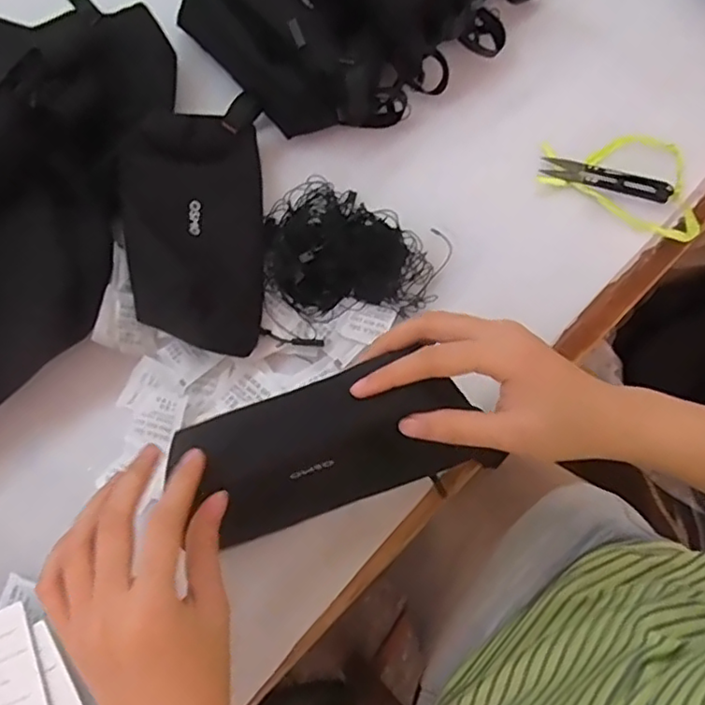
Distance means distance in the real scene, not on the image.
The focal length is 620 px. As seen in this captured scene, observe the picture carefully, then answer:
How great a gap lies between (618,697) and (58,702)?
308mm

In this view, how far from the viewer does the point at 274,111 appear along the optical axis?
49.7cm

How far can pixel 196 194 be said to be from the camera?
0.45 metres

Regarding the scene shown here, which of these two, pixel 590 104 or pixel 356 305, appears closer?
pixel 356 305

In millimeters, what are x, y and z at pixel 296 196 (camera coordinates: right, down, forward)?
(-43, -120, 478)

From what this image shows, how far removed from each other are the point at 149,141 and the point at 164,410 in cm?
19.2

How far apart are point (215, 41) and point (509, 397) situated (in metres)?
0.38

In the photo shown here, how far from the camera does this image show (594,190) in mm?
493

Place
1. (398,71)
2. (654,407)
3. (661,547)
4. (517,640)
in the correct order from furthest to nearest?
1. (398,71)
2. (661,547)
3. (517,640)
4. (654,407)

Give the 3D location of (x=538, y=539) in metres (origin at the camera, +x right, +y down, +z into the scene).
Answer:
(0.139, 0.140, 0.462)

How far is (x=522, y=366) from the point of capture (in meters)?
0.33

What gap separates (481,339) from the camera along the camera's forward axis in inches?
13.25

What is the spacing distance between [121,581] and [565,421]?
0.23 metres

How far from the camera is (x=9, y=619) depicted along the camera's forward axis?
1.150 ft

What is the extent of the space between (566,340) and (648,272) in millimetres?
93

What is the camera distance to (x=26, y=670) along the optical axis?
344mm

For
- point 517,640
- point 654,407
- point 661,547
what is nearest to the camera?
point 654,407

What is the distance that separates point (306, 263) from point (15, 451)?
24.2cm

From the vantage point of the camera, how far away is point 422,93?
0.51m

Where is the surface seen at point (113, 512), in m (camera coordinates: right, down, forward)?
(-0.114, 0.077, 0.295)

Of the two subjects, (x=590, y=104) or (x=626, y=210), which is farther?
(x=590, y=104)

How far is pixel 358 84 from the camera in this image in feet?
1.51
